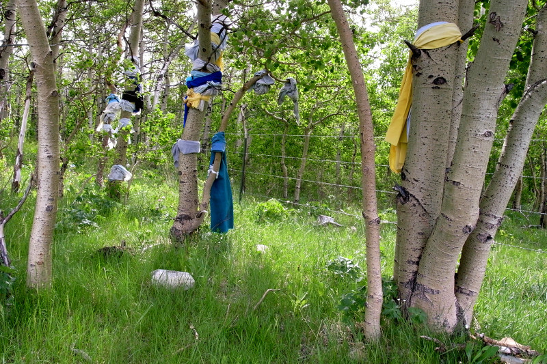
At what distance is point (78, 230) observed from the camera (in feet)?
13.4

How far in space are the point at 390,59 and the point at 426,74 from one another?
15.7 metres

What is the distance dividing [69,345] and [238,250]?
75.1 inches

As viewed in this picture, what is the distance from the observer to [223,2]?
413 centimetres

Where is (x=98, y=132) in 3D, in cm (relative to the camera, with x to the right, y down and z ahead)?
(-304, -86, 634)

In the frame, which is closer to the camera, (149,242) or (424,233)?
(424,233)

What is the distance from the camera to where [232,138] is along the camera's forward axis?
482 inches

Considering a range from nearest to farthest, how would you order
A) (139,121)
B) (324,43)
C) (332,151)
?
1. (324,43)
2. (139,121)
3. (332,151)

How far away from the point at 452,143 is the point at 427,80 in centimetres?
53

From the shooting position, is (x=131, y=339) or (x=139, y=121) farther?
(x=139, y=121)

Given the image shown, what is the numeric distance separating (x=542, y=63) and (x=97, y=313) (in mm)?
3581

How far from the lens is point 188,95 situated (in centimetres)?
400

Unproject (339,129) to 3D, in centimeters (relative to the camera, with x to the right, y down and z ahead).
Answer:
(322, -257, 1777)

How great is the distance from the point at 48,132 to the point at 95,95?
2522 millimetres

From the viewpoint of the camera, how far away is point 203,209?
4012 mm

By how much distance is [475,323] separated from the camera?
8.69 feet

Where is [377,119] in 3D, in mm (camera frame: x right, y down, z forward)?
(3353, -2036, 11797)

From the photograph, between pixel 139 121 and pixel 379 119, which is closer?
pixel 139 121

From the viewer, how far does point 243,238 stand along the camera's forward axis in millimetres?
4359

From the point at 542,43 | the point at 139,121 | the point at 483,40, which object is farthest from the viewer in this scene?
the point at 139,121

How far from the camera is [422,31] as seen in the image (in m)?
2.45

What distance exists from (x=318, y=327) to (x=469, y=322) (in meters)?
1.02

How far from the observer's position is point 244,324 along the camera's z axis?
2.48 metres
